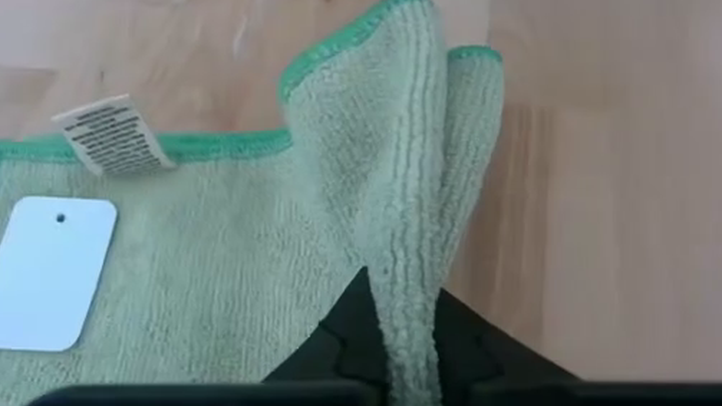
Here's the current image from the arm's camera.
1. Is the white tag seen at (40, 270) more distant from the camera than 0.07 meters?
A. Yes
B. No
A. Yes
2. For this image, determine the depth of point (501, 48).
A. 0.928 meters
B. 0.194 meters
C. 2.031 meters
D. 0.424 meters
B. 0.194 meters
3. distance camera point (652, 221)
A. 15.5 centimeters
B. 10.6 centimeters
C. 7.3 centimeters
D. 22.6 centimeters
A. 15.5 centimeters
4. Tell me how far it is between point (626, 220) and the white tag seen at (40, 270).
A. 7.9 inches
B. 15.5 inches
A. 7.9 inches
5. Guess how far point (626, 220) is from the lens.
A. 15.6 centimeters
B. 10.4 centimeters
A. 15.6 centimeters
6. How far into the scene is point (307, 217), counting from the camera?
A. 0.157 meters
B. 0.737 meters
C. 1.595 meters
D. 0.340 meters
A. 0.157 meters
